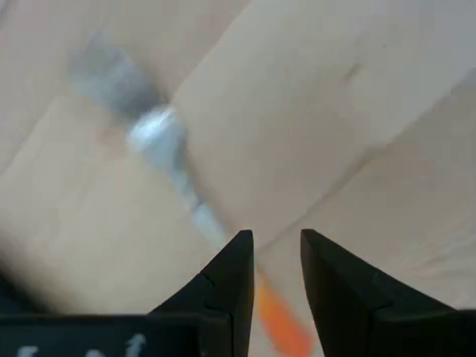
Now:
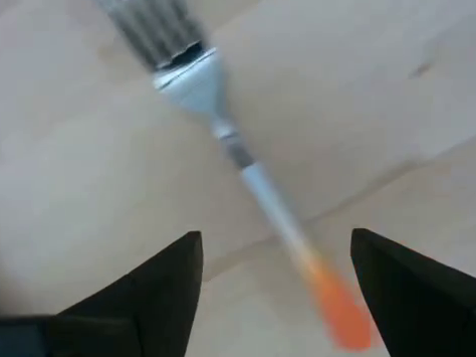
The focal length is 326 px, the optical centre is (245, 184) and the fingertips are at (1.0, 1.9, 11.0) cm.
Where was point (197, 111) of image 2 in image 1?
[162, 164]
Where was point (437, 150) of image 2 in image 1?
[393, 132]
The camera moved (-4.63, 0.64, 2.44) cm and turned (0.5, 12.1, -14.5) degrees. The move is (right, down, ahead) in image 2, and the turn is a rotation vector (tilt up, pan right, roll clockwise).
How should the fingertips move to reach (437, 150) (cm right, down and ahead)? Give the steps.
In image 1: (393, 132)
Lens distortion: small
With the camera's turn undone = (393, 132) rotated by (-0.5, -12.1, 14.5) degrees = (324, 166)
Shift in x = 324 - 437 = -113 px
Pixels from centre = 324 - 245 = 79 px
Depth = (focal length × move right - pixels from centre × move ahead) / shift = (326 × (-4.63) - 79 × 2.44) / (-113) = (-1509.38 - 192.76) / (-113) = -1702.14 / (-113) = 15.1 cm
Right of the camera = (x - centre x) × depth / focal length = (437 - 245) × 15.1 / 326 = 8.9 cm
Down from the camera = (y - centre y) × depth / focal length = (150 - 184) × 15.1 / 326 = -1.6 cm
From the fingertips = (right, down, depth) - fingertips = (8.9, -1.6, 15.1) - (1.0, 1.9, 11.0) = (7.9, -3.5, 4.1) cm
Would closing now pinch that exact spot? no
